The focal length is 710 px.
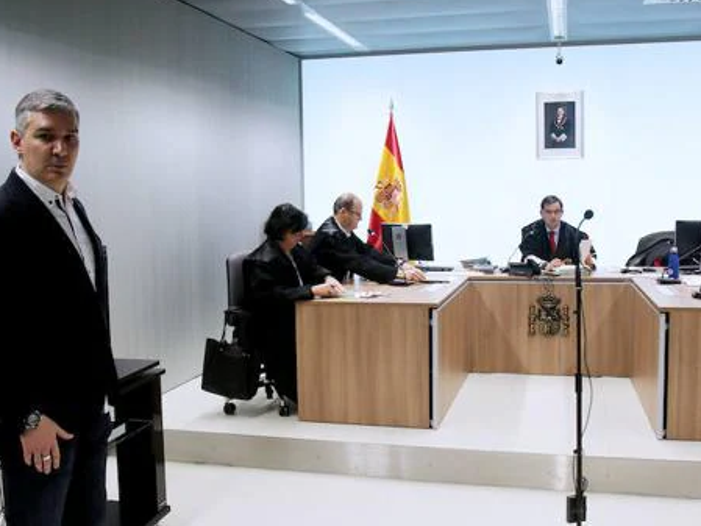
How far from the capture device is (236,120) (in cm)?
569

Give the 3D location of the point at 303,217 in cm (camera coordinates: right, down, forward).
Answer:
(-25, -24, 384)

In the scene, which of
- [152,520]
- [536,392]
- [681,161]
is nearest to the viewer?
[152,520]

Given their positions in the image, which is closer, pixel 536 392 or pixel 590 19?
pixel 536 392

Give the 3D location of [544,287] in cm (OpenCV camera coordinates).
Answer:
(132, 17, 477)

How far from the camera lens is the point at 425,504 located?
310 centimetres

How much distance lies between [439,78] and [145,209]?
3.48 m

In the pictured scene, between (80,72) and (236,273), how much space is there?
1352 mm

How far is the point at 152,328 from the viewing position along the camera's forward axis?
14.9ft

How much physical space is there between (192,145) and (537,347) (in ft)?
9.12

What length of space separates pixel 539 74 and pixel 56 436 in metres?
5.79

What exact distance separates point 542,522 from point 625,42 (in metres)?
4.89

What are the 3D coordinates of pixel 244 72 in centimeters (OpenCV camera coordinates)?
(-87, -157, 588)

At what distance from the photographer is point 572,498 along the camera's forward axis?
2277mm

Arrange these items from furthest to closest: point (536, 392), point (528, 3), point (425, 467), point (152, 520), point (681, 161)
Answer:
point (681, 161), point (528, 3), point (536, 392), point (425, 467), point (152, 520)

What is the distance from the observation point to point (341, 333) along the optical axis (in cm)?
365

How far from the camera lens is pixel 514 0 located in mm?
5020

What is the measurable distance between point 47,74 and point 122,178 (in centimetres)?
76

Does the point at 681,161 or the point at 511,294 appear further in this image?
the point at 681,161

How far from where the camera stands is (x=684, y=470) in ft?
9.98

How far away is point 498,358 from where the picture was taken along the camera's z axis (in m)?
4.89

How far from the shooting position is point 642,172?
6.34m

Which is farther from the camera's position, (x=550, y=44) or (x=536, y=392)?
(x=550, y=44)
